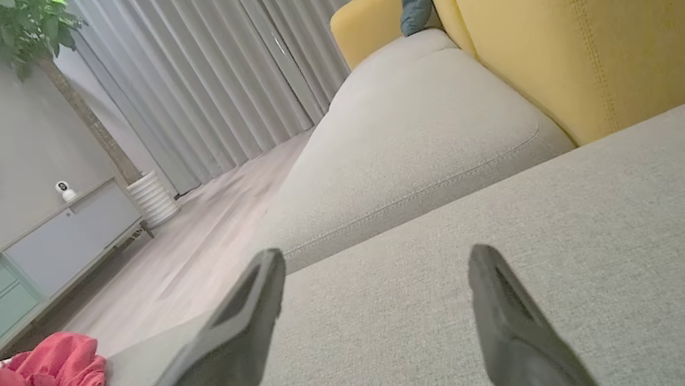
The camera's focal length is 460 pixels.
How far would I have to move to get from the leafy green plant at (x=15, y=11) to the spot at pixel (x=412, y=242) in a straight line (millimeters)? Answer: The distance is about 3530 millimeters.
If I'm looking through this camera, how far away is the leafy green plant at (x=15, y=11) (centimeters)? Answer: Estimated at 300.1 centimeters.
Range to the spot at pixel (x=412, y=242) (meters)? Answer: The spot at pixel (x=412, y=242) sits about 0.426 meters away.
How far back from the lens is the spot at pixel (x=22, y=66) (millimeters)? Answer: Estimated at 3244 millimeters.
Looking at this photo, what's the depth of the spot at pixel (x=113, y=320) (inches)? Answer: Roughly 81.6 inches from the viewpoint.
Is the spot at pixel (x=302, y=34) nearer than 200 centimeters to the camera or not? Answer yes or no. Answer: no
